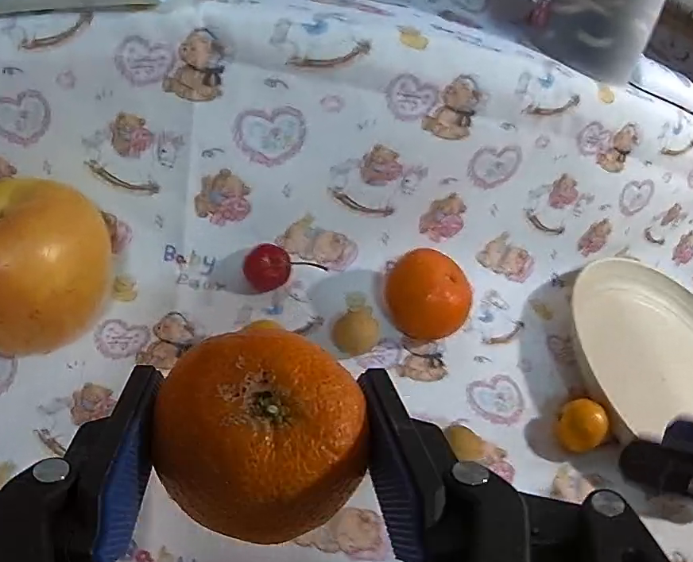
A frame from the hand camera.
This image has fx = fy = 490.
Prompt: Please verify whether the lens is less than 4 cm from the large mandarin at (x=261, y=449). Return a boolean.
Response: false

Prompt: Along the viewing direction, how far away is the red cherry at (x=264, y=267)? Roughly is fine.
Response: 26 cm

Prompt: what is distance of the tiny kumquat at (x=582, y=424) to the camera
Roughly is fine.
Response: 22 cm

Prompt: Checking: how far is the smaller orange at (x=429, y=294) from my camera right now? Roughly is fine.
Response: 25 cm

Prompt: Now determine: the yellow apple at (x=21, y=264) or the small tan fruit at (x=354, y=331), which is farther from the camera?
Response: the small tan fruit

Prompt: Depth to pixel (x=149, y=121), please. Roughly is fine.
Response: 22 cm

Prompt: Let me know whether the cream plate at (x=663, y=348) is farther from the camera than 60 cm. Return a boolean.
Response: false

Prompt: Is pixel (x=152, y=526) nearer to the camera than pixel (x=583, y=131), or the other way round?
Response: pixel (x=152, y=526)

